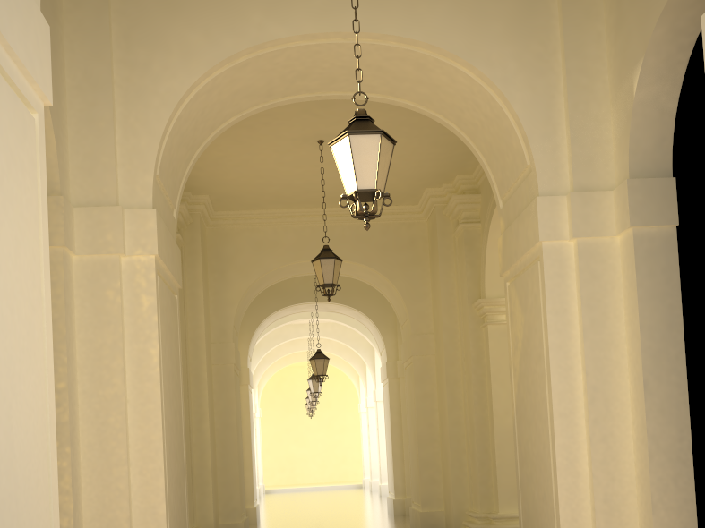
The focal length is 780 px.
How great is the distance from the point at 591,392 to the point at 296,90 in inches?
177

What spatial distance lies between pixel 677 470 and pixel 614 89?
357 cm

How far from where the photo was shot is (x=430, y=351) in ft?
51.9

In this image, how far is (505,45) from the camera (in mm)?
8010

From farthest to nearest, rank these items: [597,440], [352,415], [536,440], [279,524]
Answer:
[352,415] > [279,524] > [536,440] > [597,440]

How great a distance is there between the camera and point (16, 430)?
3351 mm

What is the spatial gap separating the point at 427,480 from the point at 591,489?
8.56 m

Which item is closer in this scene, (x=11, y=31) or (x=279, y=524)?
(x=11, y=31)

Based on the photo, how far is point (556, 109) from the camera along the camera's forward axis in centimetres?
790

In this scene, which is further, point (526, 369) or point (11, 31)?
point (526, 369)

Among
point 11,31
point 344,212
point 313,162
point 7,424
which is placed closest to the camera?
point 7,424

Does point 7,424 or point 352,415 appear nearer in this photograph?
point 7,424

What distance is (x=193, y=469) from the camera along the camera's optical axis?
45.4ft

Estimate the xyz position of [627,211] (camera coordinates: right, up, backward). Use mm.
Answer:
(2464, 454, -7260)

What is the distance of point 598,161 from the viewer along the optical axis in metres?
7.69

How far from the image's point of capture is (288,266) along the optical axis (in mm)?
16338

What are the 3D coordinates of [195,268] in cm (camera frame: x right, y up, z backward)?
(-293, -10, -1493)

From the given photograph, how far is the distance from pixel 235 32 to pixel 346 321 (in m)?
18.4

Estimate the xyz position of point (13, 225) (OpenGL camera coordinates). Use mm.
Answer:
(-1519, 164, -3623)

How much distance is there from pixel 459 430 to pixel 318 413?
91.2ft

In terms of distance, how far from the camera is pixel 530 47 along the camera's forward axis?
8017 millimetres

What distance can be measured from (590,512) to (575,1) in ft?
15.8

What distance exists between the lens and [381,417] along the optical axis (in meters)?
28.8
